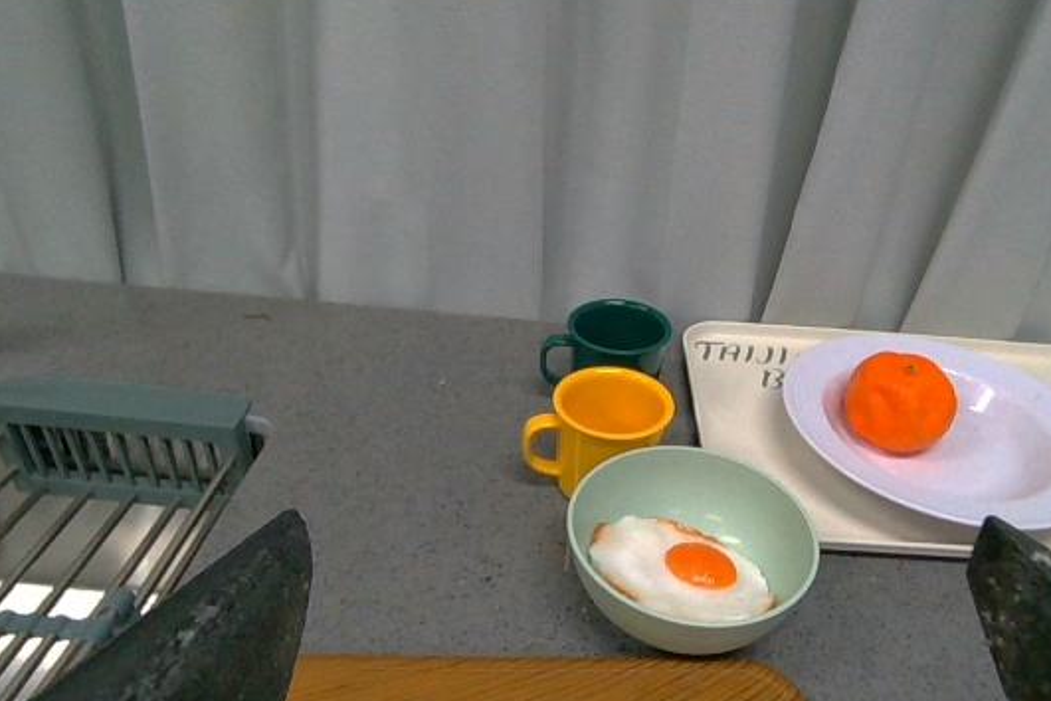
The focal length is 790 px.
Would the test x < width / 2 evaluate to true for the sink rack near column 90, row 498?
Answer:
yes
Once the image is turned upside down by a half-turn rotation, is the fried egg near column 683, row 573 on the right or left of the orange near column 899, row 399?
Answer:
right
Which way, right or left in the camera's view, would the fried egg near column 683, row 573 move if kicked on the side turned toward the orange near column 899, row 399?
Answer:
left
